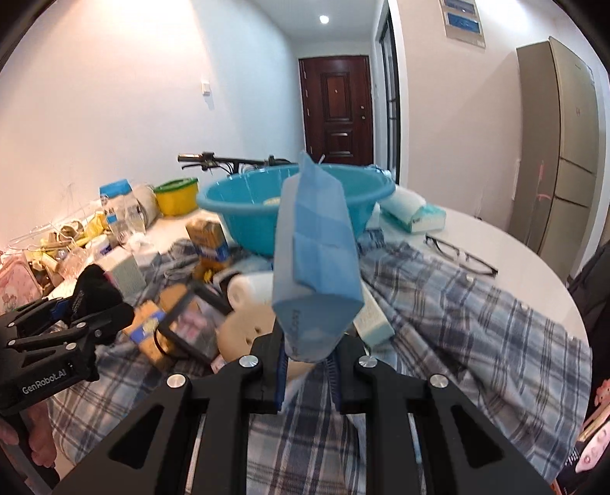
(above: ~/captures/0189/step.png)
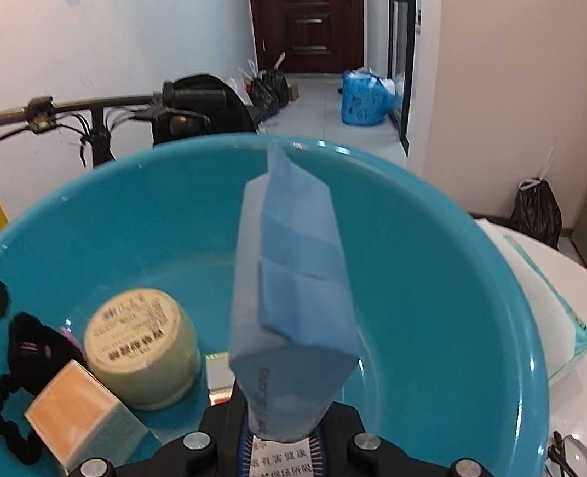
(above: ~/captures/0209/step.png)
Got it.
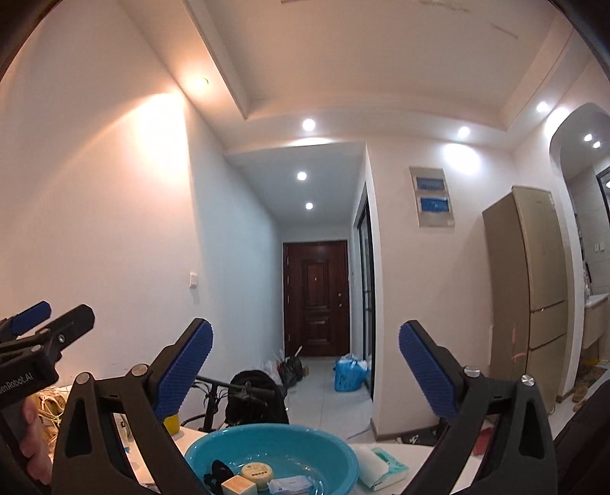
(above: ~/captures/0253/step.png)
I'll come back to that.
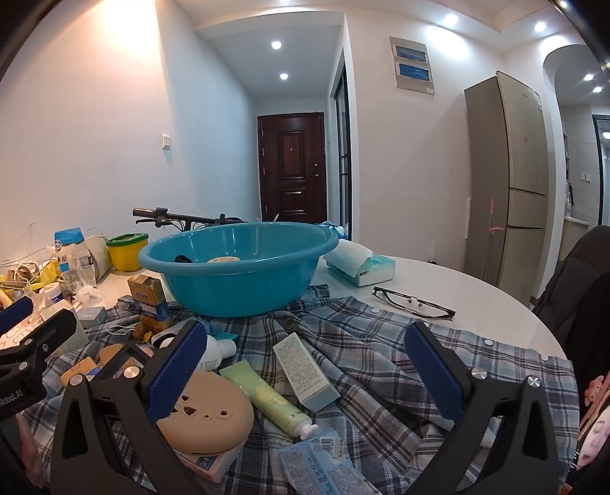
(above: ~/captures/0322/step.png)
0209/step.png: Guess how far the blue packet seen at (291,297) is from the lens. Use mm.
About 56 mm
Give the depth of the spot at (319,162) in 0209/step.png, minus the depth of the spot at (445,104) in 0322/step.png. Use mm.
-1032 mm
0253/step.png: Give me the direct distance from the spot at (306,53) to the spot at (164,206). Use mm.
About 1327 mm
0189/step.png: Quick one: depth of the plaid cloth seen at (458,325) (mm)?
About 182 mm
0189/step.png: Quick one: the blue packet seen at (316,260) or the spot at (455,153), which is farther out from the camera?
The spot at (455,153)
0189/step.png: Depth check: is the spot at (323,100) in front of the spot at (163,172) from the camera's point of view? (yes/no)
No
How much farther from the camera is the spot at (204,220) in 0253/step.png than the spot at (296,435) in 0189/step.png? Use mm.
1492 mm
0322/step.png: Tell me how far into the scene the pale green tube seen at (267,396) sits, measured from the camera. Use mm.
About 170 mm
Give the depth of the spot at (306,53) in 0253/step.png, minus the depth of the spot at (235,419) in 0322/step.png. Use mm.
992 mm
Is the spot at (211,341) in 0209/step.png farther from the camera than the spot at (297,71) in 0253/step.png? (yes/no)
No
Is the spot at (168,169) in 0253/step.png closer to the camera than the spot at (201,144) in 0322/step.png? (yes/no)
Yes
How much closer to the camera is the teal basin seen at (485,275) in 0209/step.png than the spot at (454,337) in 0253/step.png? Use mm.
1245 mm
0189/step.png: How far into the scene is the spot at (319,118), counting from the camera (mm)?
About 3706 mm
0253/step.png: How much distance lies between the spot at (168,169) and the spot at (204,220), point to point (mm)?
About 540 mm
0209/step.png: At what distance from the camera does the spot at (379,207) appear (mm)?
About 209 mm
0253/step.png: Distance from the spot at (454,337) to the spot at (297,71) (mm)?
About 2222 mm
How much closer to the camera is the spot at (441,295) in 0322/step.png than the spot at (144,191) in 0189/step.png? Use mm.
190 mm
